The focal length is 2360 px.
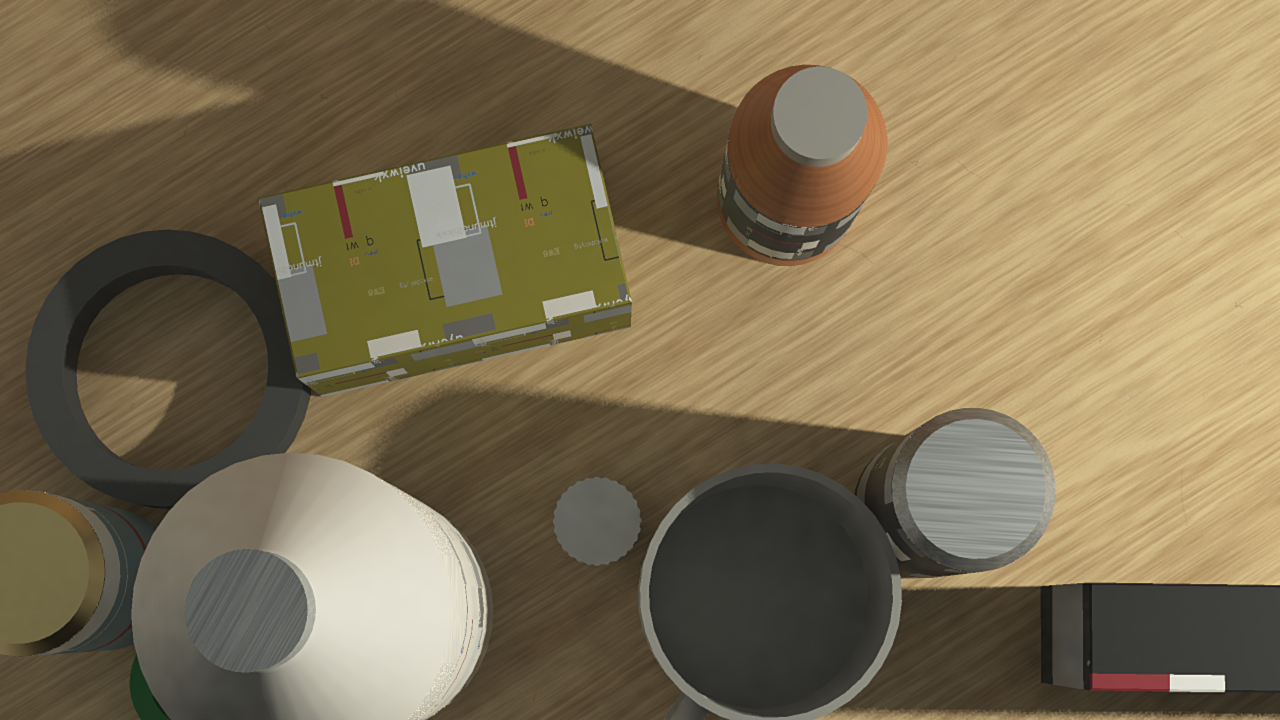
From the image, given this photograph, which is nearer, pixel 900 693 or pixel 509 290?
pixel 509 290

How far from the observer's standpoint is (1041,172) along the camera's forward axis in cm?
90.5

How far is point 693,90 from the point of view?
907mm

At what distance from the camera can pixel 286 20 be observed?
0.909m

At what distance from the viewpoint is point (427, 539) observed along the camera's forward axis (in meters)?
0.654

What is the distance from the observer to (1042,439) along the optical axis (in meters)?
0.894

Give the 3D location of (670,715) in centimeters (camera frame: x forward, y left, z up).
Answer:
(85.8, -1.1, -12.9)

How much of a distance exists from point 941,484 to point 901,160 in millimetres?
188

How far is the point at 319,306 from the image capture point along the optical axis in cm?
82.2

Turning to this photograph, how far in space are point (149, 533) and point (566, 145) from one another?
0.680ft

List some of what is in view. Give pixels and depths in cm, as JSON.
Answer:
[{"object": "can", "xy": [67, 574], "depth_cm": 75.2}, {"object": "box", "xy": [447, 261], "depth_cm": 82.4}]

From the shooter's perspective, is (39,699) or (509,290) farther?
(39,699)

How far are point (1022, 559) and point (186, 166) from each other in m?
0.351

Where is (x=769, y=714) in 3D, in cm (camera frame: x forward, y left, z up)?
(82.1, -4.5, -12.3)

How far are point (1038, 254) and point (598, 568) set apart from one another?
0.676 feet

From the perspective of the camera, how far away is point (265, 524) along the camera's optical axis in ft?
2.020

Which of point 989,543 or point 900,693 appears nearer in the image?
point 989,543

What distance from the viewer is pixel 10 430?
35.07 inches
